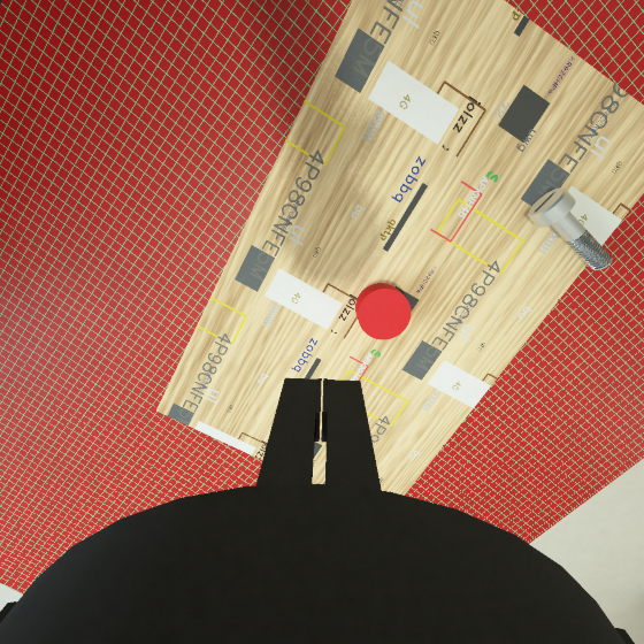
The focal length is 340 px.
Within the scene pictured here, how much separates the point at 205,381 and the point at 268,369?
3.22 inches

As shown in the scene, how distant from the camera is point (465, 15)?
1.032 feet

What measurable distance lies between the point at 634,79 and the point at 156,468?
0.699 meters

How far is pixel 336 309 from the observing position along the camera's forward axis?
39.8 centimetres

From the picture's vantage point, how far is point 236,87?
33.4 centimetres

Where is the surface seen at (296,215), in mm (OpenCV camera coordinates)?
(-28, -115, 368)

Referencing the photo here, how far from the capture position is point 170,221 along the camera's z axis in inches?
14.61

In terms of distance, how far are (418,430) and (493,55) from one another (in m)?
0.415

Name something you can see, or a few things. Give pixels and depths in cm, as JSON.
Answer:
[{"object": "cylinder", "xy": [382, 311], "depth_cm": 36.4}, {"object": "bolt", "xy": [568, 227], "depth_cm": 34.2}]

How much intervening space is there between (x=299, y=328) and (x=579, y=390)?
0.359 meters

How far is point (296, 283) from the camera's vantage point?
0.389m

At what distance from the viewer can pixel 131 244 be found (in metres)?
0.379

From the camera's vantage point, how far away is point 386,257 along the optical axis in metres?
0.380

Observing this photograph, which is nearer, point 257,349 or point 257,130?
point 257,130

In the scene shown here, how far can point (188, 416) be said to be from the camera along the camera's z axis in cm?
44.1

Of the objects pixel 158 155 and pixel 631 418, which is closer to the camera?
pixel 158 155

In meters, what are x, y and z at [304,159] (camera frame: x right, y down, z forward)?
(-0.018, -0.168, 0.351)
